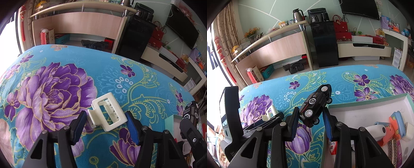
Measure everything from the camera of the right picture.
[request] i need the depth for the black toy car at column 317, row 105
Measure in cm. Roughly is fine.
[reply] 11
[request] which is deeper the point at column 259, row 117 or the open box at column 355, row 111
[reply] point at column 259, row 117
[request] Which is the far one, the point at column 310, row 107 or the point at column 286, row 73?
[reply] point at column 286, row 73
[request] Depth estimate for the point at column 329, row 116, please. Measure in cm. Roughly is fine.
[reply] 10
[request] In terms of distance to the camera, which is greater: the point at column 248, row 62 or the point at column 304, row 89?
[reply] point at column 248, row 62
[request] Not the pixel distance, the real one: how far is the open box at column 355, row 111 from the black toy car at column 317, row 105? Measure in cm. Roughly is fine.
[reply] 13
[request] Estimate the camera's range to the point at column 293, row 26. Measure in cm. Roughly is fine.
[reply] 65
